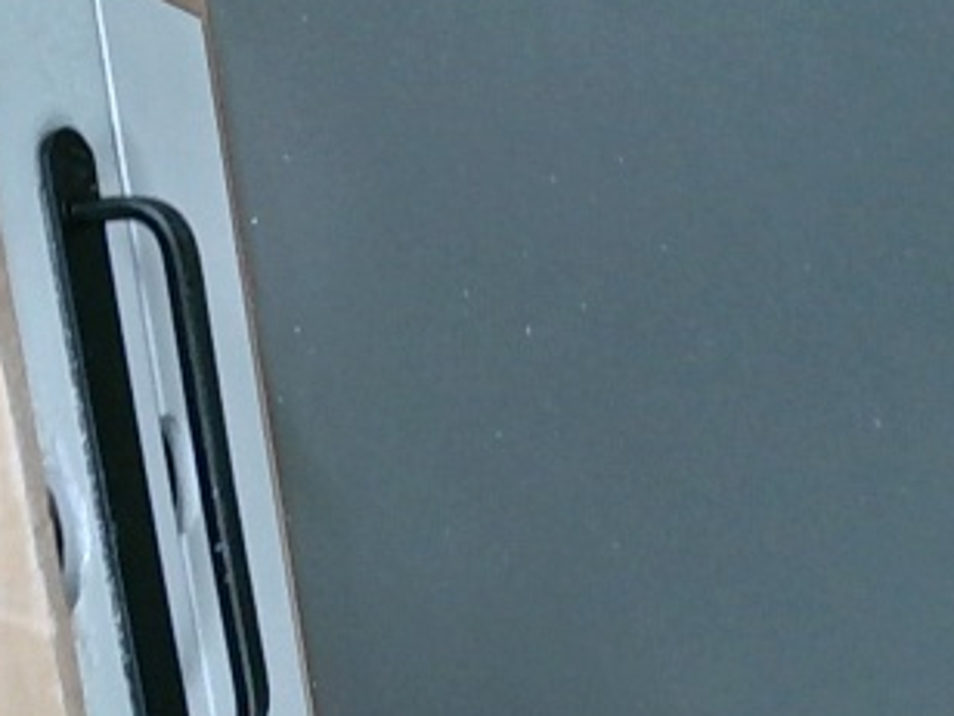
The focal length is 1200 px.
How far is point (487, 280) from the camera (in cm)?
47.9
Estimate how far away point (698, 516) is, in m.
0.480
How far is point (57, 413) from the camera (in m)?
0.316
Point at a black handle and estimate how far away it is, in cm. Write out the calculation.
Location: (82, 212)
Edges: (100, 480), (228, 457)
Span in the image = √((228 - 100)² + (480 - 457)²) = 130 px
True span ≈ 3.6 cm
Distance from the camera = focal length · true span / span in the image = 1200 · 3.6 / 130 = 33.2 cm
